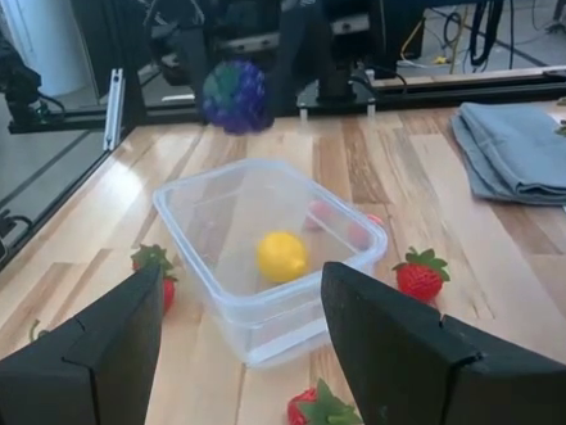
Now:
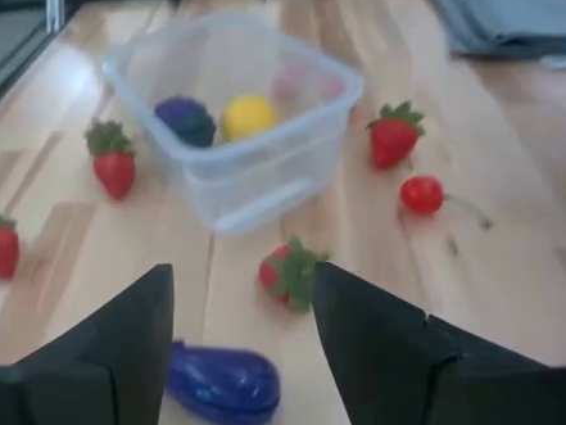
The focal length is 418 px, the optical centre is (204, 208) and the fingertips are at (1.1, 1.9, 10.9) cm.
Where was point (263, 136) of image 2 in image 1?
[295, 285]
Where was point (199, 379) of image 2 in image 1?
out of view
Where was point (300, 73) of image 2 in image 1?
[331, 219]
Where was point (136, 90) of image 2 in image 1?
[180, 224]
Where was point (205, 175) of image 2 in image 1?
[241, 317]
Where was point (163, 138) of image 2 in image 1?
[203, 276]
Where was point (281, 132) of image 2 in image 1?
[310, 283]
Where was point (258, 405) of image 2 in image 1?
out of view
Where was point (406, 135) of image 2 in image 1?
[431, 281]
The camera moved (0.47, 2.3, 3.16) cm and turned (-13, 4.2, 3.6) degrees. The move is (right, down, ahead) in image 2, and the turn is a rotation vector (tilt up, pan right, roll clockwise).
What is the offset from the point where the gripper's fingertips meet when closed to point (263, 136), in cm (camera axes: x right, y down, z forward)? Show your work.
Same point in image 1: (295, 285)
Lens distortion: small
With the camera's turn undone = (295, 285) rotated by (13, -4.2, -3.6) degrees = (264, 184)
Parallax in y = 184 - 136 = 48 px
Pixels from centre = 184 - 208 = -24 px
Depth = (focal length × move down - pixels from centre × move ahead) / parallax = (418 × 2.3 - (-24) × 3.16) / 48 = (961.4 - (-75.84)) / 48 = 1037.24 / 48 = 21.6 cm
Right of the camera = (x - centre x) × depth / focal length = (263 - 204) × 21.6 / 418 = 3.0 cm
Down from the camera = (y - centre y) × depth / focal length = (136 - 208) × 21.6 / 418 = -3.7 cm
From the fingertips = (right, down, depth) - fingertips = (3.0, -3.7, 21.6) - (1.1, 1.9, 10.9) = (1.9, -5.6, 10.7) cm
Would closing now pinch that exact spot? no
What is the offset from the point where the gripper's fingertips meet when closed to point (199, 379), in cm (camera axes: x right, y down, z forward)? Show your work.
Same point in image 1: out of view, so can't triangulate
Depth by eye ≈ 18.3 cm
Right of the camera = (x - centre x) × depth / focal length = (199 - 204) × 18.3 / 418 = -0.2 cm
Down from the camera = (y - centre y) × depth / focal length = (379 - 208) × 18.3 / 418 = 7.5 cm
From the fingertips = (right, down, depth) - fingertips = (-0.2, 7.5, 18.3) - (1.1, 1.9, 10.9) = (-1.3, 5.6, 7.4) cm
Would closing now pinch that exact spot? no
